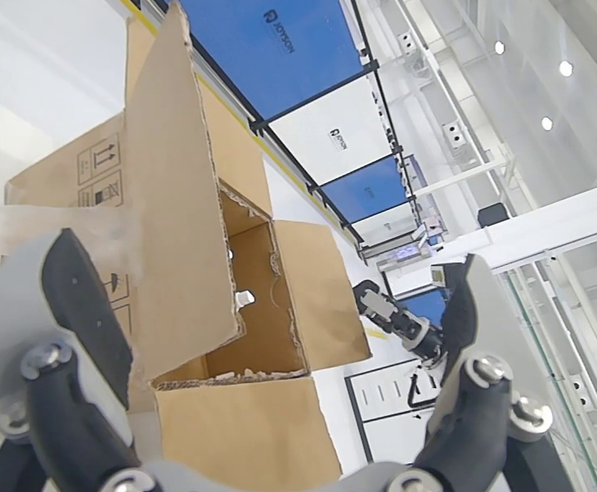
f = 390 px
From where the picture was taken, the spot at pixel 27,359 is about 7 centimetres away.
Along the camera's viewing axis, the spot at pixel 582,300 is 609 centimetres out.
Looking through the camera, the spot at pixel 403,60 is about 663 centimetres away.
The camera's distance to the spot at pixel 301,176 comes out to 426 centimetres.
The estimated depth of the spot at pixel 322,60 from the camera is 284 centimetres.
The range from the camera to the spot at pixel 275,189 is 341 centimetres.
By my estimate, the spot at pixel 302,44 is 267 centimetres from the camera.
